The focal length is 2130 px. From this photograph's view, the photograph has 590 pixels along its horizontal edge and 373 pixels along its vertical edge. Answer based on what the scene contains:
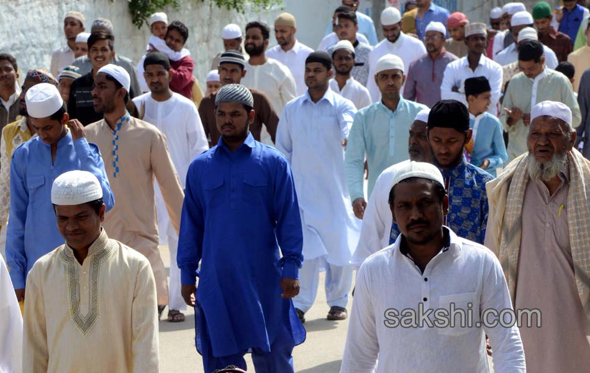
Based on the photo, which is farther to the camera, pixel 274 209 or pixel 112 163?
pixel 112 163

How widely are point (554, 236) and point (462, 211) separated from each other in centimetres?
53

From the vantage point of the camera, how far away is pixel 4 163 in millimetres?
15797

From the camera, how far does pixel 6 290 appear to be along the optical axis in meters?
10.3

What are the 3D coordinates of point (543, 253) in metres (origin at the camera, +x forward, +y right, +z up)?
(11.59, 1.35, -0.36)

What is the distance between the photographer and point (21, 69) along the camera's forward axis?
28.8m

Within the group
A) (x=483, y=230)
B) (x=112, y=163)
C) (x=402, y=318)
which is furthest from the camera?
(x=112, y=163)

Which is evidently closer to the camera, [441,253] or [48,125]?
[441,253]

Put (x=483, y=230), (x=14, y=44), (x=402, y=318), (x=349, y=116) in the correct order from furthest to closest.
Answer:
(x=14, y=44) > (x=349, y=116) > (x=483, y=230) > (x=402, y=318)

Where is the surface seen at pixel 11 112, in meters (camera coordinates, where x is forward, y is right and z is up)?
(20.22, -2.70, 0.70)

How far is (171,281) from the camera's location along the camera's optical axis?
1772 cm

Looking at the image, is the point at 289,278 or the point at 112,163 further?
the point at 112,163

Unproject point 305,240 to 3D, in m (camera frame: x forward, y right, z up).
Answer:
(18.23, 0.09, -0.47)

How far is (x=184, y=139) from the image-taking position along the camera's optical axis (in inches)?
739

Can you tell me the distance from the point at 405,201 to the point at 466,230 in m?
3.41

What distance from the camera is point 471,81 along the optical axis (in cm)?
1767

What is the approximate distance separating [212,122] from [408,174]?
1230 centimetres

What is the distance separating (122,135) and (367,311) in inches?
276

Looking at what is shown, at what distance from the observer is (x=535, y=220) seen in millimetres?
11617

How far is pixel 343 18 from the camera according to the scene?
27.1 meters

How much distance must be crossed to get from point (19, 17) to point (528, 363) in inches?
702

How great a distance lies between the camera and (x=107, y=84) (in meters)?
14.8

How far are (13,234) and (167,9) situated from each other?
21.4 m
